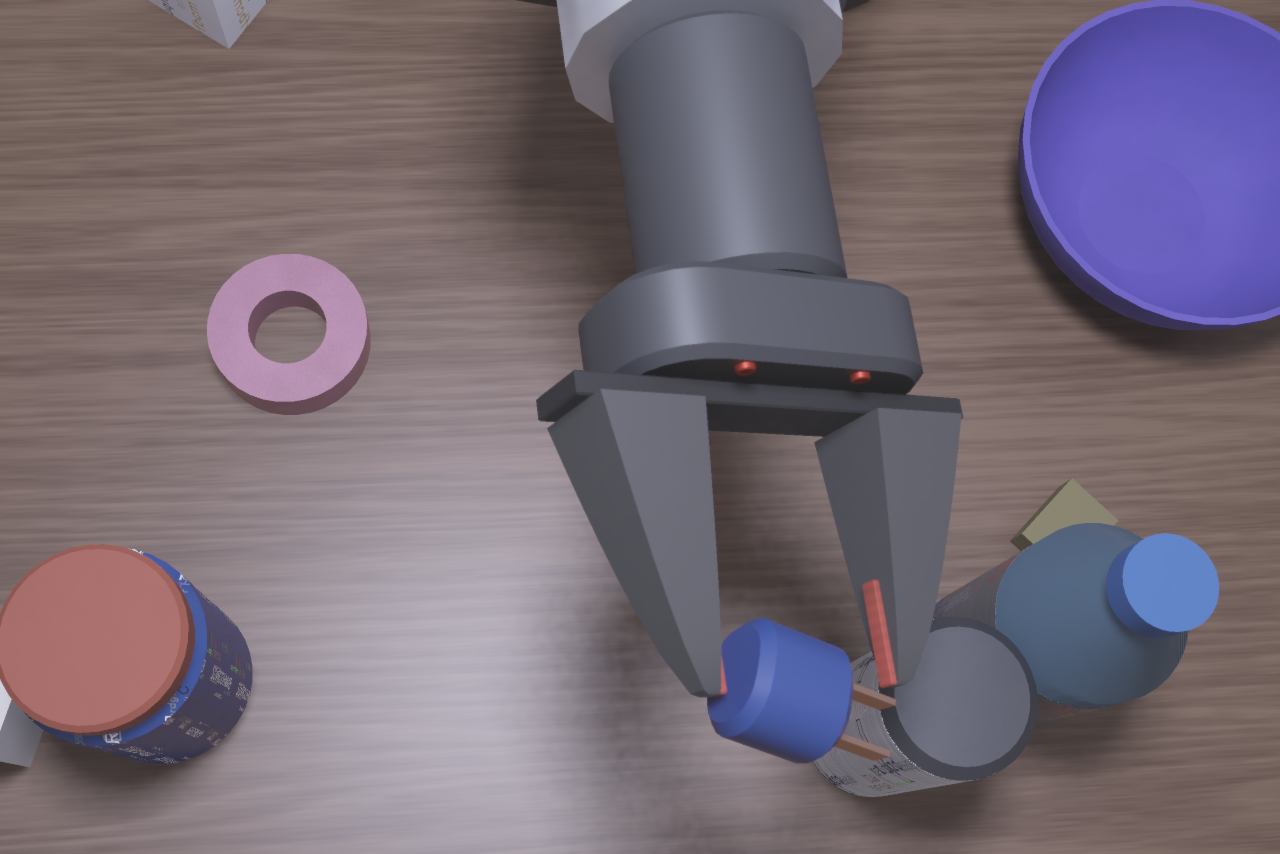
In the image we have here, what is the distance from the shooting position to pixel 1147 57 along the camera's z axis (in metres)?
0.677

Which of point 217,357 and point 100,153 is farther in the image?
point 100,153

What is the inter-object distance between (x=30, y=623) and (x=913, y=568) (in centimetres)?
28.4

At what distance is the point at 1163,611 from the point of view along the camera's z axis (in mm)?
451

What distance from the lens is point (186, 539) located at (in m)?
0.612

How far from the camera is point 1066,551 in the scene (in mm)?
496

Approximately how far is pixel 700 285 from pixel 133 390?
1.185 feet

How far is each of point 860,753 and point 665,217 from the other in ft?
0.450

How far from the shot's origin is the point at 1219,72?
677mm

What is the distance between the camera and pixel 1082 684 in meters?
0.492

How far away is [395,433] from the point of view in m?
0.632

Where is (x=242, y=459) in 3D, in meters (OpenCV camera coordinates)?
(-0.165, 0.013, 0.623)

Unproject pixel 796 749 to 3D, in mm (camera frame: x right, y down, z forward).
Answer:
(35, 73, 340)

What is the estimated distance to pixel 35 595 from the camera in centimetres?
48.1

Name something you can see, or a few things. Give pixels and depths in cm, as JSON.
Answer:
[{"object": "bowl", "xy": [1161, 163], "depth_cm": 69.6}, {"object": "bottle", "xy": [1094, 612], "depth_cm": 47.4}]

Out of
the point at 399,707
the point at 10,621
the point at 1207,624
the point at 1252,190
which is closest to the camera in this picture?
the point at 10,621

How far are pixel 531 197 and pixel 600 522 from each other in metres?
0.346

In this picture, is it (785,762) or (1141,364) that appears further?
(1141,364)
